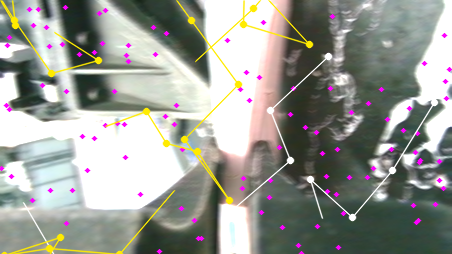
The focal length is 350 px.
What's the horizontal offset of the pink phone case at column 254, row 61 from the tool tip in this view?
right by 0.6 centimetres
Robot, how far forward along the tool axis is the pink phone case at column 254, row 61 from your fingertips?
1.1 centimetres
